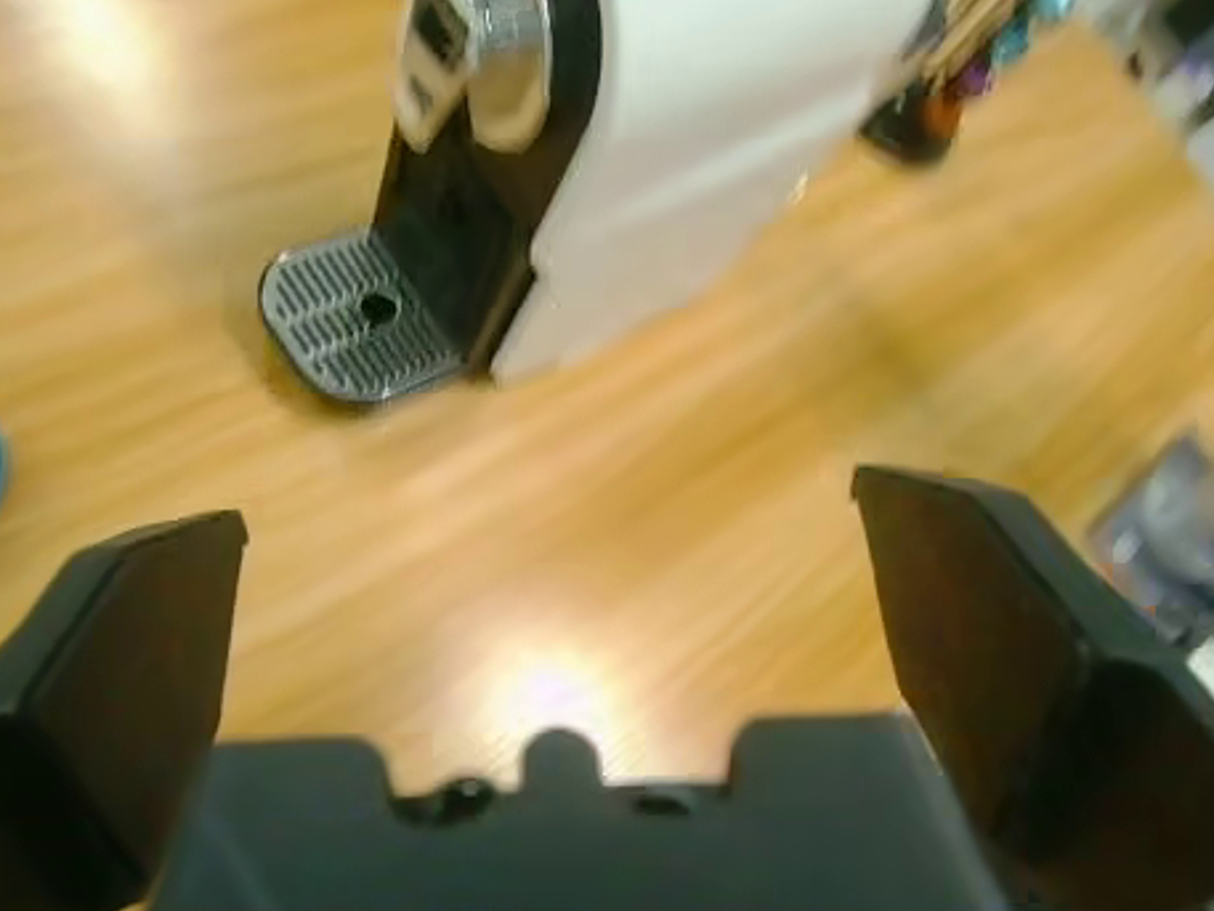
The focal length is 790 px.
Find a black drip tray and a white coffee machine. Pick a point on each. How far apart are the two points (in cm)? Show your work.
Black drip tray: pixel (344, 314), depth ≈ 37.5 cm
White coffee machine: pixel (638, 57), depth ≈ 24.0 cm
Offset across the image ≈ 12.8 cm
Depth offset = 37.5 - 24.0 = 13.5 cm
Distance = √(offset across the image² + depth offset²) = √(12.8² + 13.5²) = 18.6 cm
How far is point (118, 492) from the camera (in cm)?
34.1
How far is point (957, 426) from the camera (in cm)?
55.4
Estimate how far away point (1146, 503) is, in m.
0.58
